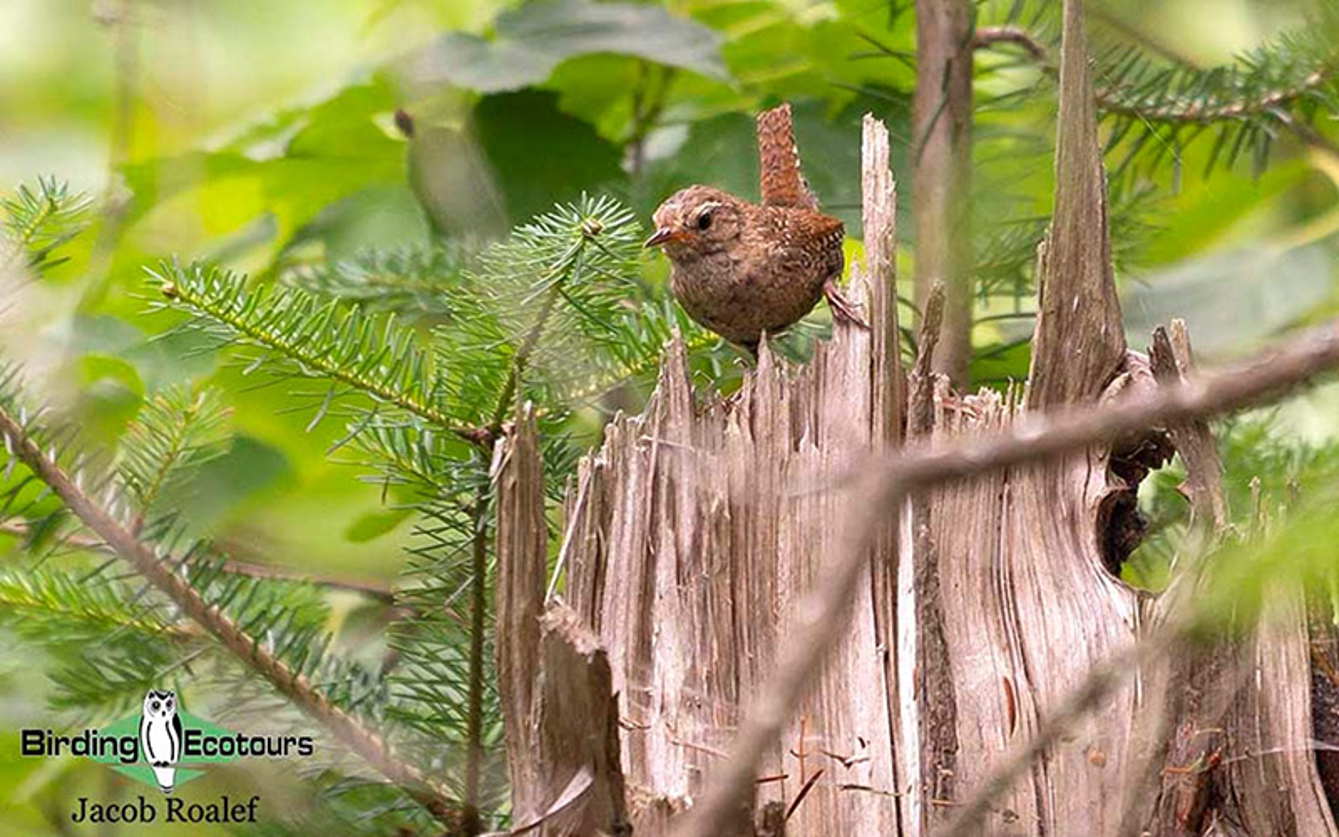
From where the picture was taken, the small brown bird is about 79.5 cm away.
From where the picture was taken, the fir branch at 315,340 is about 70.7 cm away.
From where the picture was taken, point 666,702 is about 65.6 cm away.
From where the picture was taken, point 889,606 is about 65.5 cm away.
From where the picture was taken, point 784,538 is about 66.4 cm away.
